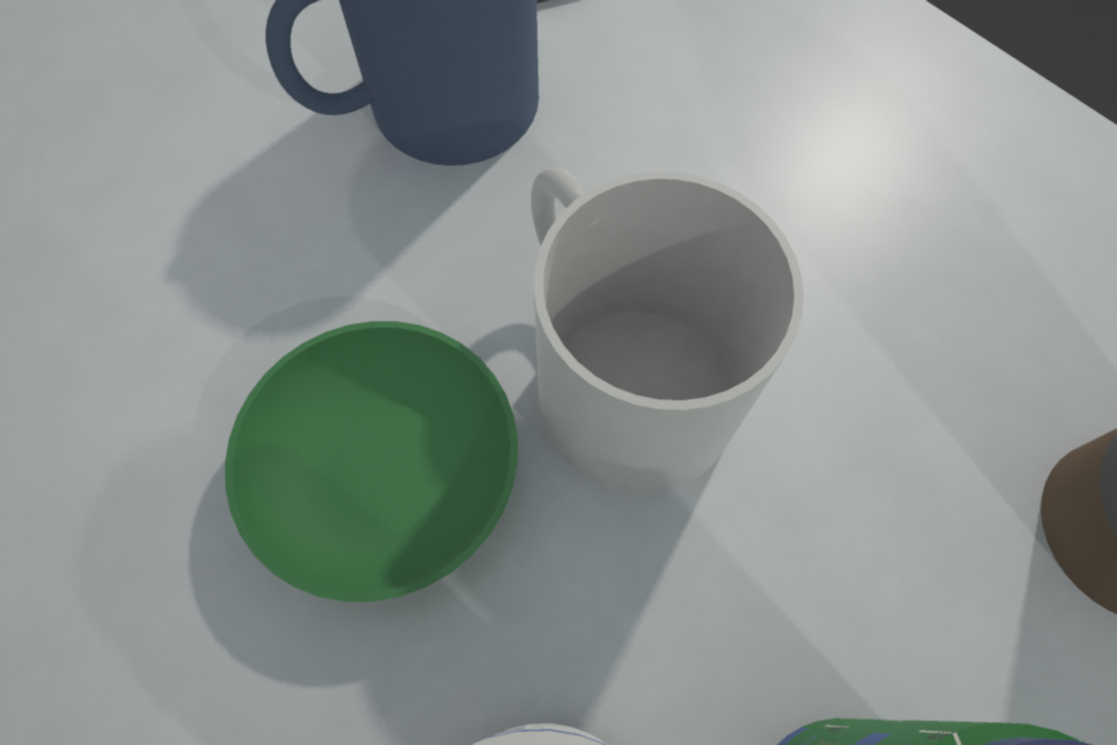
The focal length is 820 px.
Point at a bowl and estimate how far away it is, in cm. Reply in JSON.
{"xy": [371, 461], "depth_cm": 34.1}
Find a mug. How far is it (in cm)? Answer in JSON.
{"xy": [428, 72], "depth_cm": 34.5}
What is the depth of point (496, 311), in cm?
37.3
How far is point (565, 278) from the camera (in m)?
0.31
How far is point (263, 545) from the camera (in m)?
0.31
